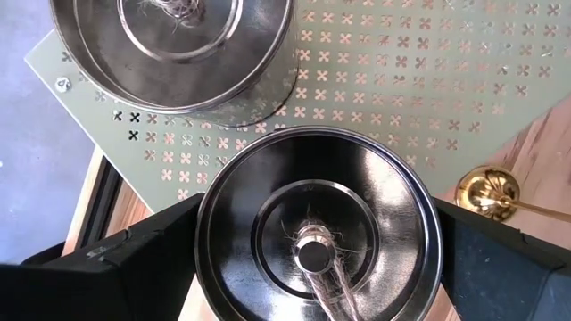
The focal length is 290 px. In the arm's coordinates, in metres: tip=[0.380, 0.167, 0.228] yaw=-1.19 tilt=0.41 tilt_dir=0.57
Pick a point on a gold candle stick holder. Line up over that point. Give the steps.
Gold candle stick holder: at (486, 195)
Going straight down, the gripper lands at: (314, 213)
Offset right in the picture ≈ 0.179 m
Offset up in the picture ≈ -0.004 m
Picture right, in the arm's axes = (cos(yaw), sin(yaw)) = (cos(-1.19), sin(-1.19)) = (0.372, -0.928)
Picture up, in the arm's axes = (-sin(yaw), cos(yaw)) = (0.928, 0.372)
Move = offset right · picture right + offset up · picture up = 0.179 · (0.372, -0.928) + (-0.004) · (0.928, 0.372) = (0.063, -0.168) m
Goal = tip + move = (0.380, 0.167) + (0.063, -0.168) = (0.443, -0.001) m
Distance to move = √(0.063² + (-0.168)²) = 0.179 m
Already lined up (within 0.02 m)? 0.179 ≥ 0.02, so no
